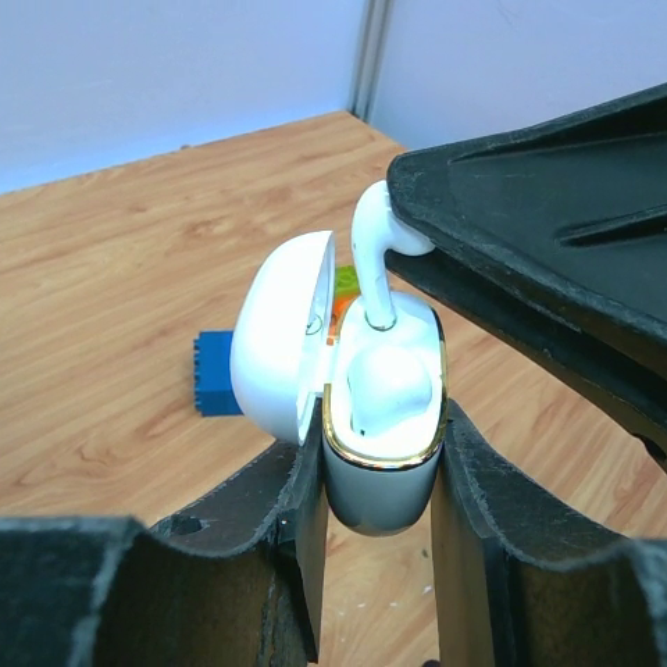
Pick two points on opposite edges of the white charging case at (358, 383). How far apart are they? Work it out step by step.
Real size ≈ 4.8 cm
Edges: (258, 272), (436, 469)
Size in pixels = √((436 - 258)² + (469 - 272)²) = 266 px
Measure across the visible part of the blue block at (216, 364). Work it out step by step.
Real size ≈ 7.0 cm
Edges: (214, 330), (219, 415)
Size in pixels = √((219 - 214)² + (415 - 330)²) = 85 px
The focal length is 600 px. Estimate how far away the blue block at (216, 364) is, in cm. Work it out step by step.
Depth = focal length × real size / size in pixels = 600 × 7.0 / 85 = 49.4 cm
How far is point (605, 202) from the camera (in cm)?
11.4
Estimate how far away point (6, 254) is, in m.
0.55
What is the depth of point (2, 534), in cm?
3.4
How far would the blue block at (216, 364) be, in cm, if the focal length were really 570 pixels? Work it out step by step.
Depth = focal length × real size / size in pixels = 570 × 7.0 / 85 = 46.9 cm
